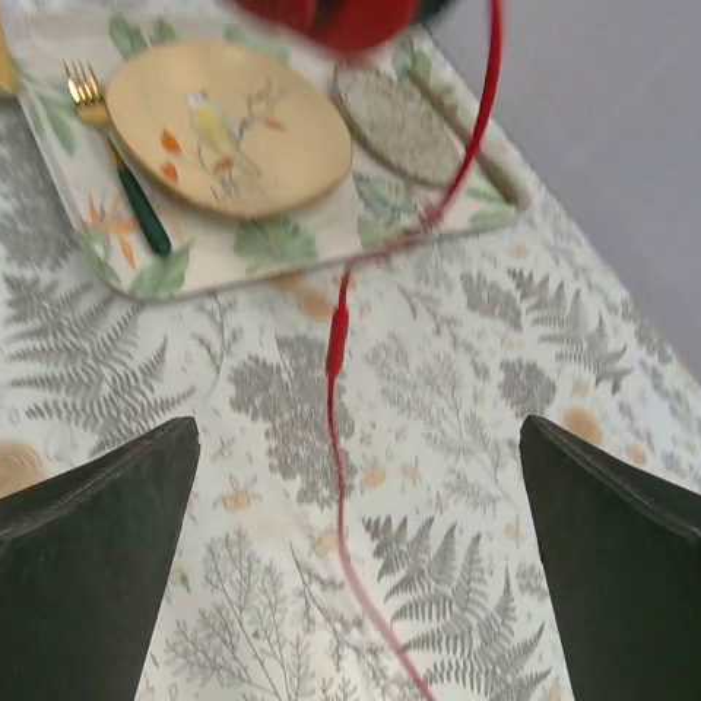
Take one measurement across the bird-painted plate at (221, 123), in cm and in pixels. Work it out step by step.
Real span ≈ 19.6 cm
Edges: (128, 61), (326, 193)
Span in the image = √((326 − 128)² + (193 − 61)²) = 238 px
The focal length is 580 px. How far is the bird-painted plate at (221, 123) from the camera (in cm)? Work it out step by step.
Depth = focal length × real span / span in the image = 580 × 19.6 / 238 = 47.8 cm
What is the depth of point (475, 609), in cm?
37.8
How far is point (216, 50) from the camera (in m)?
0.52
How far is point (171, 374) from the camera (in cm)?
38.3
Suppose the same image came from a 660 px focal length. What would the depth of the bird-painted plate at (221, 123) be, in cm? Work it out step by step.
Depth = focal length × real span / span in the image = 660 × 19.6 / 238 = 54.4 cm
